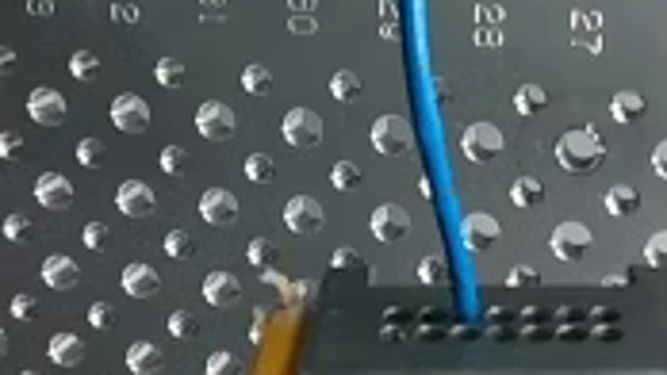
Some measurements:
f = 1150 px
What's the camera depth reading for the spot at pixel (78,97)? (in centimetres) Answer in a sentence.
From where the picture was taken, the spot at pixel (78,97) is about 26.7 centimeters away.

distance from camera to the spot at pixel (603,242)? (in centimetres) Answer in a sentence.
The camera is separated from the spot at pixel (603,242) by 23.8 centimeters.

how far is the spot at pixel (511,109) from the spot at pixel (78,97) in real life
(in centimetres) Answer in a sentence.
As the crow flies, the spot at pixel (78,97) to the spot at pixel (511,109) is 9.8 centimeters.

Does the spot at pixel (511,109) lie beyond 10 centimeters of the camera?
yes

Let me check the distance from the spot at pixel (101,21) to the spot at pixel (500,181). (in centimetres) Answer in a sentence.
The straight-line distance between the spot at pixel (101,21) and the spot at pixel (500,181) is 9.4 centimeters.

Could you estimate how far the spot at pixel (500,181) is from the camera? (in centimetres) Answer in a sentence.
From the lens, the spot at pixel (500,181) is about 24.1 centimeters away.

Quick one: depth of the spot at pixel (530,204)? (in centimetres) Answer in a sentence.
The depth at the spot at pixel (530,204) is 24.0 centimeters.

